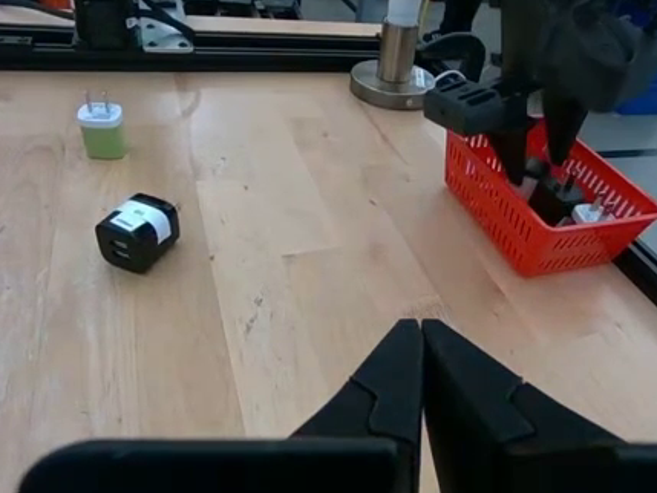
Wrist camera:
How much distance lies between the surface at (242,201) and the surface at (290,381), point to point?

About 17 cm

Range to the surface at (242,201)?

About 39 cm

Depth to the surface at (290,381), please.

About 27 cm

